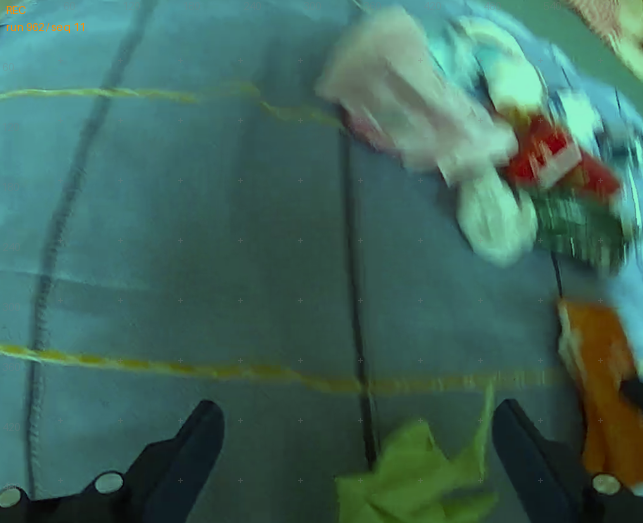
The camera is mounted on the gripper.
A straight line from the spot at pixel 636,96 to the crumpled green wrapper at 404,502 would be 948 mm long.
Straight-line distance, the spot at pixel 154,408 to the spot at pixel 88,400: 31 mm.
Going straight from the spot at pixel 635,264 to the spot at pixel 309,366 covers 353 mm.
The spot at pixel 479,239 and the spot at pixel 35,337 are 244 mm apart.
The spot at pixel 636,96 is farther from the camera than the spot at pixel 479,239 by 383 mm.
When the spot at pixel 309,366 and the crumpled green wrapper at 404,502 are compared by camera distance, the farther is the spot at pixel 309,366.
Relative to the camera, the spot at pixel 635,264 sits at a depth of 302 mm.
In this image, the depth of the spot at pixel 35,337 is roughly 139 mm.
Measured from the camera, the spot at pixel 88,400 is 137 mm away.
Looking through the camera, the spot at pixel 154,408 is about 145 mm away.
